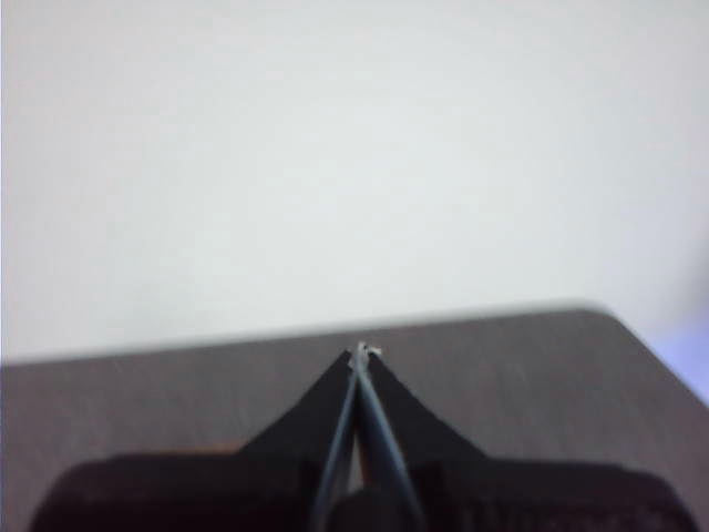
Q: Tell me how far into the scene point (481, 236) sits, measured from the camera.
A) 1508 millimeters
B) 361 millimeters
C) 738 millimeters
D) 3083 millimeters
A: C
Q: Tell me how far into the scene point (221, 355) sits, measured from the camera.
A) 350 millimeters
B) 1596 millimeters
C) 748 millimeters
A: C
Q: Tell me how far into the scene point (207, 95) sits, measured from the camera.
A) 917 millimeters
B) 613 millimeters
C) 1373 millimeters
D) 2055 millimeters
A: B
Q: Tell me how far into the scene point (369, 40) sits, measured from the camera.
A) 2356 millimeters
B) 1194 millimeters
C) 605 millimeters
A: C
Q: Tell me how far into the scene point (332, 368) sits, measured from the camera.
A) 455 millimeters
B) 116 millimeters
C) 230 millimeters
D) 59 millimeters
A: B
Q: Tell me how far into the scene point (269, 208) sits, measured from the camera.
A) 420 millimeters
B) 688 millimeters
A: B
